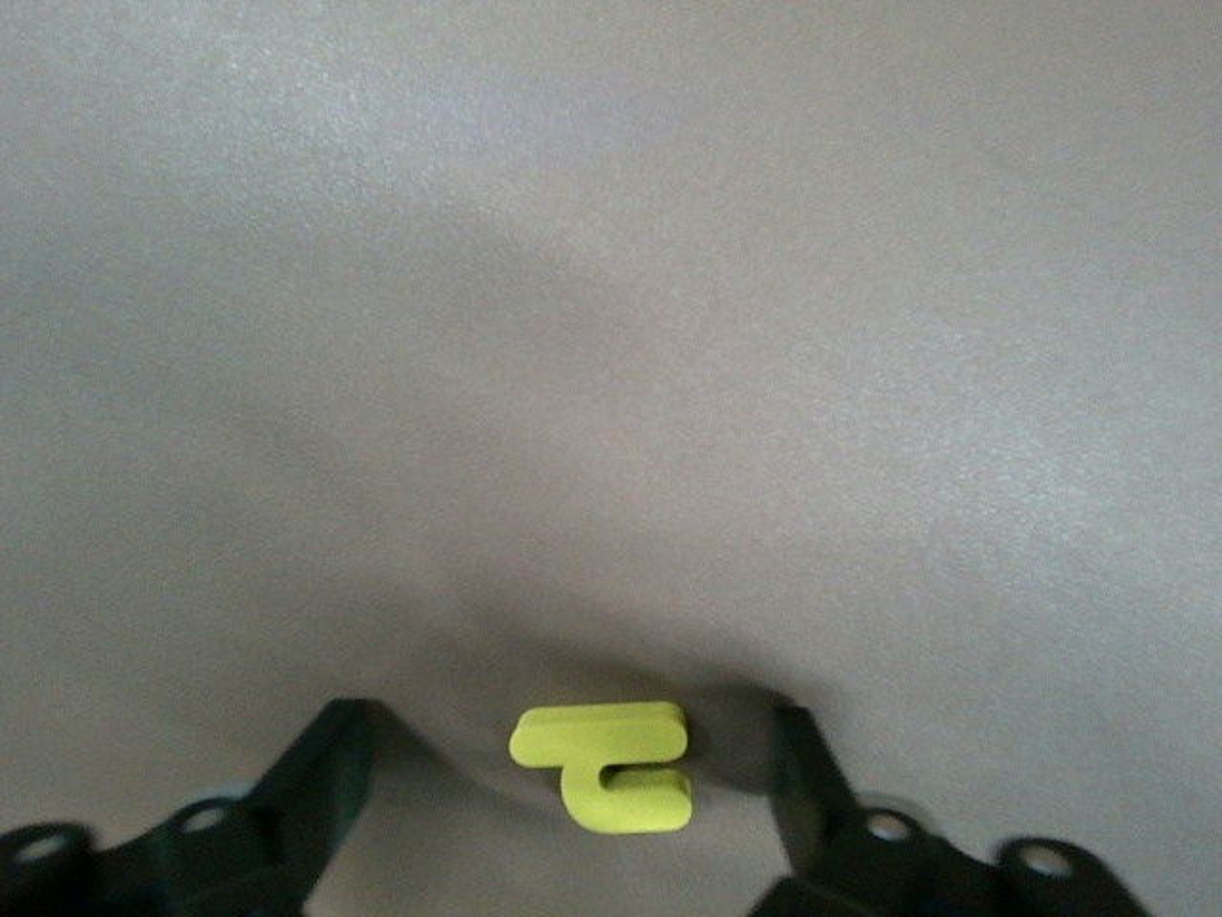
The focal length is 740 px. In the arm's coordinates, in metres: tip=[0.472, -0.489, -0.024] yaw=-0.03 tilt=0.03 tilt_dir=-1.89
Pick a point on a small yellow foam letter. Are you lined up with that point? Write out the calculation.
Small yellow foam letter: at (600, 744)
Going straight down, the gripper lands at: (570, 746)
Error right in the image ≈ 0.009 m
Error up in the image ≈ 0.012 m
Image right, in the arm's axes = (cos(yaw), sin(yaw)) = (cos(-0.03), sin(-0.03)) = (1.000, -0.030)
Image up, in the arm's axes = (-sin(yaw), cos(yaw)) = (0.030, 1.000)
Move = error right * image right + error up * image up = 0.009 * (1.000, -0.030) + 0.012 * (0.030, 1.000) = (0.009, 0.012) m
Goal = tip + move = (0.472, -0.489) + (0.009, 0.012) = (0.481, -0.477) m
Distance to move = sqrt(0.009^2 + 0.012^2) = 0.015 m
Lined up (within 0.02 m)? 0.015 < 0.02, so yes
